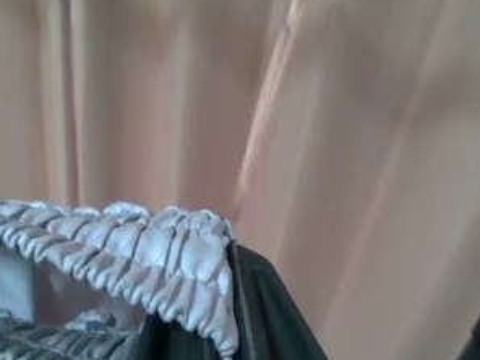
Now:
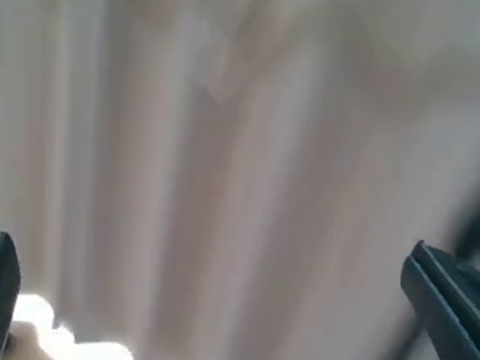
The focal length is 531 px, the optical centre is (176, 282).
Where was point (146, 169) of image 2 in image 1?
[145, 205]
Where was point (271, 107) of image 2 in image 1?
[268, 135]
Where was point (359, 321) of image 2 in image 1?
[379, 337]
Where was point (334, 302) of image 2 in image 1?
[352, 320]
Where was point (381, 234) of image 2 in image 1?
[395, 251]
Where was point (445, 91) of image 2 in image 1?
[449, 106]
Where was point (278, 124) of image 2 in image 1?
[277, 151]
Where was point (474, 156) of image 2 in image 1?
out of view
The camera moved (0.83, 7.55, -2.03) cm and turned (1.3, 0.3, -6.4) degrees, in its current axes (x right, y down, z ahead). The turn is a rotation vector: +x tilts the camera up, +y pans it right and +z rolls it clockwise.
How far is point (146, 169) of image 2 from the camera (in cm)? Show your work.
In image 1: (145, 205)
Lens distortion: small
With the camera's turn undone = (145, 205) rotated by (-1.3, -0.3, 6.4) degrees = (150, 214)
Disparity in y = 214 − 169 = 45 px
Pixels from centre = 214 − 282 = -68 px
Depth = (focal length × move down − pixels from centre × move ahead) / disparity = (531 × 7.55 − (-68) × (-2.03)) / 45 = (4009.05 − 138.04) / 45 = 3871.01 / 45 = 86.0 cm
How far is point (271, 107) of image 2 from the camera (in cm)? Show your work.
In image 1: (268, 135)
Lens distortion: small
With the camera's turn undone = (268, 135) rotated by (-1.3, -0.3, 6.4) degrees = (280, 159)
Disparity in y = 159 − 107 = 52 px
Pixels from centre = 159 − 282 = -123 px
Depth = (focal length × move down − pixels from centre × move ahead) / disparity = (531 × 7.55 − (-123) × (-2.03)) / 52 = (4009.05 − 249.69) / 52 = 3759.36 / 52 = 72.3 cm
